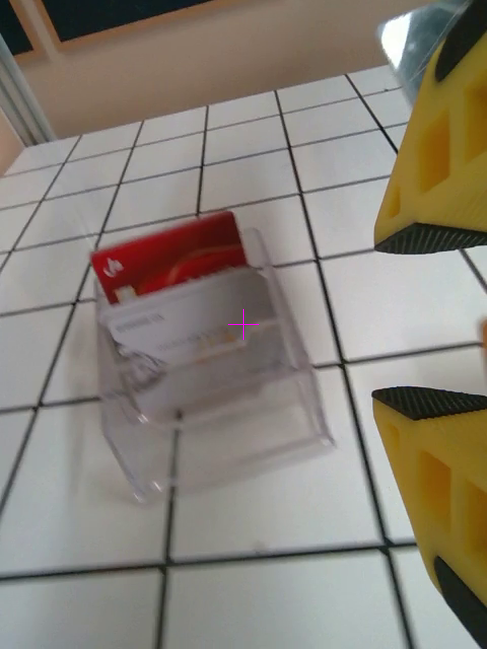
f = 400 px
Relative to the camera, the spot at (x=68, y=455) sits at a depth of 235 mm.
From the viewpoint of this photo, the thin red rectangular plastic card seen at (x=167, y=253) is 230 mm away.
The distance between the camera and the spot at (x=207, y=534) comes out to 191 mm.
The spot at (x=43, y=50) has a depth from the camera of 587 mm.
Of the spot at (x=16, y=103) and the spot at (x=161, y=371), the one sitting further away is the spot at (x=16, y=103).
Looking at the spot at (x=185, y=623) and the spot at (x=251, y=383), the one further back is the spot at (x=251, y=383).
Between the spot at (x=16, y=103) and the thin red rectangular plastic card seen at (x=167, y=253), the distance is 574 mm.
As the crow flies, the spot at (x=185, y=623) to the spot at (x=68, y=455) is 115 mm.
